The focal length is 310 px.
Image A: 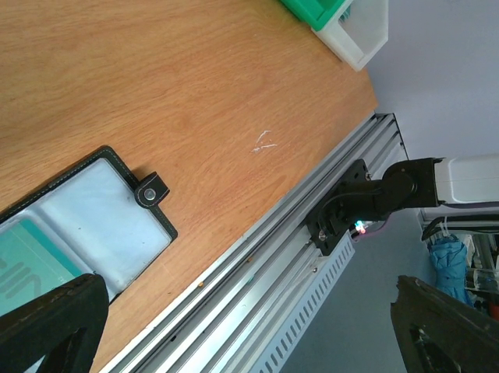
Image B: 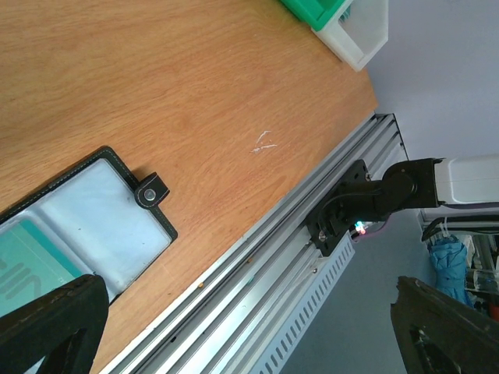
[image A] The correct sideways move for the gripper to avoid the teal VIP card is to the right.
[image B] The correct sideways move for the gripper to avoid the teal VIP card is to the right.
